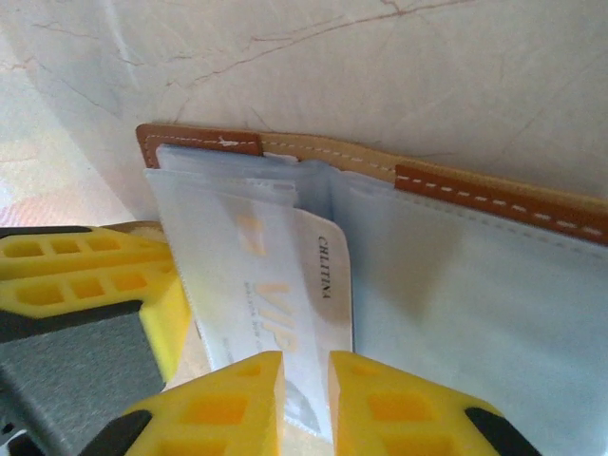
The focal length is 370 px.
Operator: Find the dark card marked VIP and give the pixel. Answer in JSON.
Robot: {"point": null}
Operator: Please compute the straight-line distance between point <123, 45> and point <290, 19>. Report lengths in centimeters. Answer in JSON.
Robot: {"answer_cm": 6.9}
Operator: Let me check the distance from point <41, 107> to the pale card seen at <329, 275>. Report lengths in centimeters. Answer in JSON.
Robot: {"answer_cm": 17.3}
